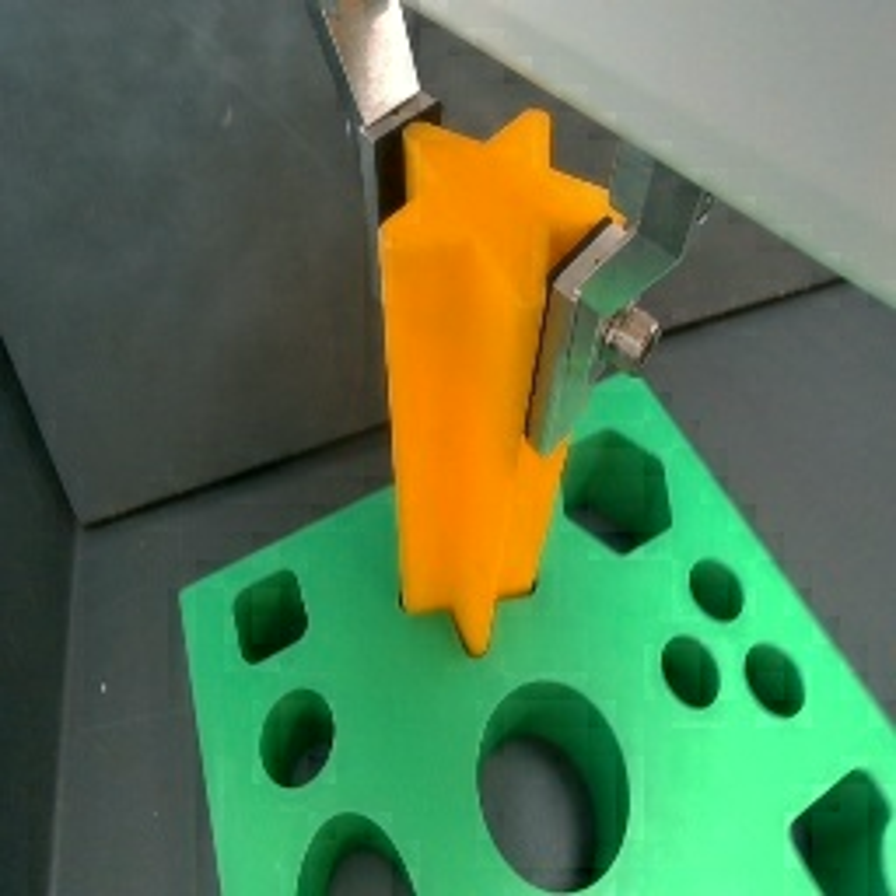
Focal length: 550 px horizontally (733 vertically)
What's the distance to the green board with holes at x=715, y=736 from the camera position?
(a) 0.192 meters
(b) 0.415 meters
a
